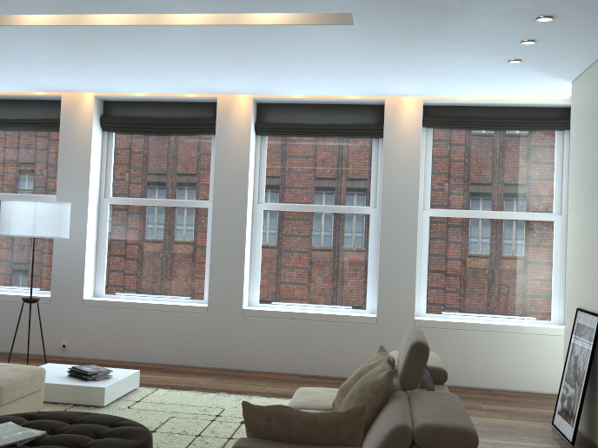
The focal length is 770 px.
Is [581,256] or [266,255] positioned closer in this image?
[581,256]

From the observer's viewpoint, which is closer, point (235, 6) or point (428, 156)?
point (235, 6)

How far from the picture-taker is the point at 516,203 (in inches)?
335

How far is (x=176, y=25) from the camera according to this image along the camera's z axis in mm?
5666

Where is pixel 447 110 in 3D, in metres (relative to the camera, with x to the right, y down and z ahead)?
(1.62, -1.24, 8.53)

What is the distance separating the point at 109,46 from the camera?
6.35m

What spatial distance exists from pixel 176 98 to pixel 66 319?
9.20 feet

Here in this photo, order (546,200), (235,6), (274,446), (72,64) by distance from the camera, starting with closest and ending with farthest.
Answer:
(274,446)
(235,6)
(72,64)
(546,200)

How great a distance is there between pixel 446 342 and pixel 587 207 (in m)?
2.34

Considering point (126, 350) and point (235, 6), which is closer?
point (235, 6)

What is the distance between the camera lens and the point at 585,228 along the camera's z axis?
649cm

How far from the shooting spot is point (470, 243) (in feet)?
27.9

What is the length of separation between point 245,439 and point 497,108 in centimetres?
613

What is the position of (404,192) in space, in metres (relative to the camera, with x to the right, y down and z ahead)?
(1.12, -0.34, 8.26)

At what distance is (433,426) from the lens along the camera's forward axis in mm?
3241

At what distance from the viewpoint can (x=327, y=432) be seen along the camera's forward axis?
3.18 m

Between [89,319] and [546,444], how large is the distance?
5.03m

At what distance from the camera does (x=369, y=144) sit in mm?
8692

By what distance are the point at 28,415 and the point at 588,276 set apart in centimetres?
440

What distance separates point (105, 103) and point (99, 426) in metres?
5.51

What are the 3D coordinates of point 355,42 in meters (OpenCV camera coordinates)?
(0.44, -1.41, 5.98)

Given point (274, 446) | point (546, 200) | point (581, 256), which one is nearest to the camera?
point (274, 446)

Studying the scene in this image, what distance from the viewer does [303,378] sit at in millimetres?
8176
